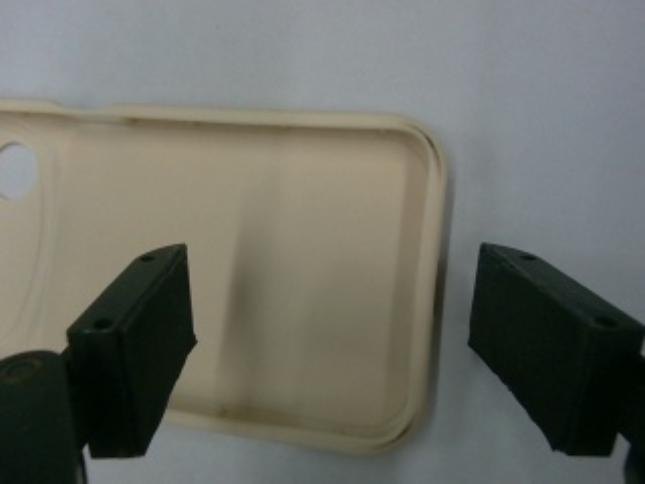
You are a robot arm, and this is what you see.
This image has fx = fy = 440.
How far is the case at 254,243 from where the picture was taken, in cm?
Close to 11.8 cm.
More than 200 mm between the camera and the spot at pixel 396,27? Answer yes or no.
No
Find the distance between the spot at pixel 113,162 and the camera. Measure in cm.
I'd say 12.6 cm.
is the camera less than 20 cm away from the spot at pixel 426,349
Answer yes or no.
Yes
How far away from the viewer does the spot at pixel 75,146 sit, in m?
Roughly 0.128 m.
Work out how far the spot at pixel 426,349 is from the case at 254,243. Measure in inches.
Roughly 2.0 in in a straight line.
